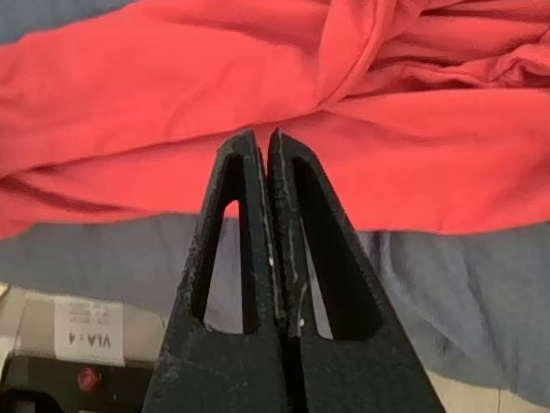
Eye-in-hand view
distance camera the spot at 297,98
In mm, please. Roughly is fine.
318

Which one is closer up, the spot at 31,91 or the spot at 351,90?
spot at 351,90

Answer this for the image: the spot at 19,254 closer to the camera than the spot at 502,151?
no

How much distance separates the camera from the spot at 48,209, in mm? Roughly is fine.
386

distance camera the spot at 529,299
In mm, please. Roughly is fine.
335

